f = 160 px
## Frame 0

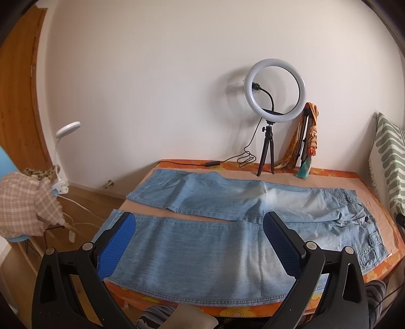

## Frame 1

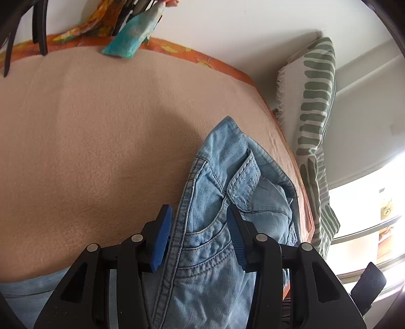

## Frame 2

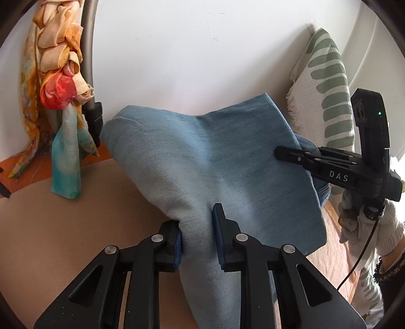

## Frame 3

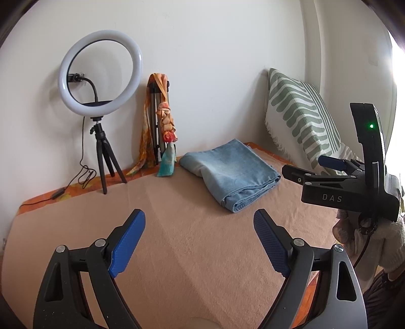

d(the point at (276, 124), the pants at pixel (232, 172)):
16 in
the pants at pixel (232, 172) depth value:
18 in
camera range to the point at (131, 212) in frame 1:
5 in
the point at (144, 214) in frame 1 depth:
6 in
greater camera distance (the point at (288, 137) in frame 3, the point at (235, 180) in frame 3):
the point at (288, 137) in frame 3
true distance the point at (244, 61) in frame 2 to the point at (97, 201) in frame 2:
15 in
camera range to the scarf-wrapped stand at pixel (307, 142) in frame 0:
22 in
